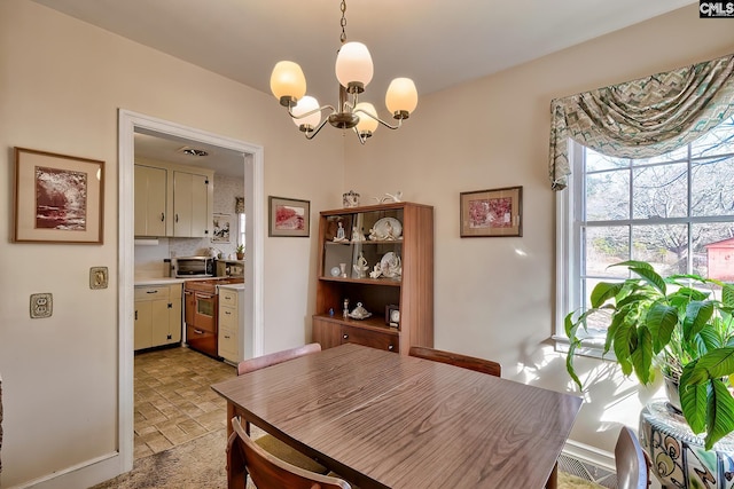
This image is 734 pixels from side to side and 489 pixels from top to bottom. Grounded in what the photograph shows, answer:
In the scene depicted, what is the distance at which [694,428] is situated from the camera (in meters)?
1.20

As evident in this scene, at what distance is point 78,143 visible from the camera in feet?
6.25

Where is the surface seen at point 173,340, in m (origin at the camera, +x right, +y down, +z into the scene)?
(-2.58, 1.29, 4.52)

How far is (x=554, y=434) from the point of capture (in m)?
1.07

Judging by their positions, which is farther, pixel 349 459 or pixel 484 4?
pixel 484 4

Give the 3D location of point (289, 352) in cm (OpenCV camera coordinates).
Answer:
(-43, 59, 186)

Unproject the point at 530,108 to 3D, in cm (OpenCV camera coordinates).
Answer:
(112, -94, 233)

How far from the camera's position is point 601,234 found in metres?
2.12

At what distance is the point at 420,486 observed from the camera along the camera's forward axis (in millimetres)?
829

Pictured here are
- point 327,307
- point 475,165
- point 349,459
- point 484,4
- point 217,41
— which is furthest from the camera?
point 327,307

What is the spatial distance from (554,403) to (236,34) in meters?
2.50

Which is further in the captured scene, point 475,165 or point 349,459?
point 475,165

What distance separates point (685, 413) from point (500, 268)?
1301 millimetres

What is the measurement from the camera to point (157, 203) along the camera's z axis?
4.53 metres

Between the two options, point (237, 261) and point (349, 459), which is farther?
point (237, 261)

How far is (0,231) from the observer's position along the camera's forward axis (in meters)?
1.69

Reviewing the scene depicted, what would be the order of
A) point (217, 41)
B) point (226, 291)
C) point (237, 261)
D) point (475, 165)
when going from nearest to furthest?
point (217, 41), point (475, 165), point (226, 291), point (237, 261)

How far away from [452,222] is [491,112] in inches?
33.9

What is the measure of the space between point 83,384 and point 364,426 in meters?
1.79

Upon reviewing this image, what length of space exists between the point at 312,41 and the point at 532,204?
5.84 ft

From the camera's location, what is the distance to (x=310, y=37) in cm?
205

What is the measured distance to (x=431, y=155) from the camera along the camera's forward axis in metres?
2.83

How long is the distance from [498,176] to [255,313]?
214 centimetres
